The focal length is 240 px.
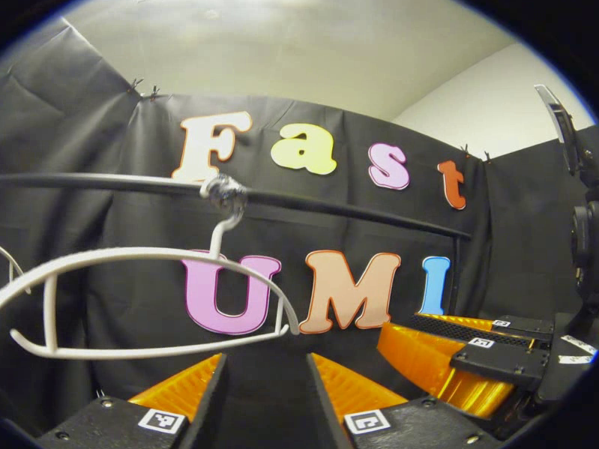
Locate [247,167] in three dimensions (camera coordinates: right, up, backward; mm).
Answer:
(-170, 221, -776)

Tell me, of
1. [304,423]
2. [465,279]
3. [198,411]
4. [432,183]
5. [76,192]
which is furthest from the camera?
[432,183]

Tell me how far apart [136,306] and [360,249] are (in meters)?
0.754

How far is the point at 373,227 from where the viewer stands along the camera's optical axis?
782 mm

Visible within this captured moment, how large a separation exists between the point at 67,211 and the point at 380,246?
3.247ft

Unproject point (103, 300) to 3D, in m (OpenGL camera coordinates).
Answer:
(-0.645, -0.274, -0.556)

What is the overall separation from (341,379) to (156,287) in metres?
0.711

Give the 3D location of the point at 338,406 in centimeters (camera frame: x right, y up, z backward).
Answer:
(2.0, -8.7, -7.4)

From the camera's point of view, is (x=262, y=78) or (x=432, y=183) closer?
(x=432, y=183)

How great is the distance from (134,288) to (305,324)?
0.561 m

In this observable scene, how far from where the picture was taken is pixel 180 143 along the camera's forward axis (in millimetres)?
764

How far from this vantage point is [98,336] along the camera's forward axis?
0.512 m

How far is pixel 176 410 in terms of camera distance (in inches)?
2.35

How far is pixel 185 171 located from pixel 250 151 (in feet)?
0.784

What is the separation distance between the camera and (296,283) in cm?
70.2

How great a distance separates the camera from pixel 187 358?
0.571 meters

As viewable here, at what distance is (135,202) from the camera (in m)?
0.675

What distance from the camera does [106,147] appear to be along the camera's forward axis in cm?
60.3

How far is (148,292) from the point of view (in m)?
0.611

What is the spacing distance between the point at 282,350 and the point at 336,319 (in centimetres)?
20.5

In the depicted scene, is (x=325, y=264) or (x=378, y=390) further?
(x=325, y=264)

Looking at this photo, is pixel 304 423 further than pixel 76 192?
Yes

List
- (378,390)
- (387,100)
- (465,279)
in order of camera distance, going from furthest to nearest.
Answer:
1. (387,100)
2. (465,279)
3. (378,390)
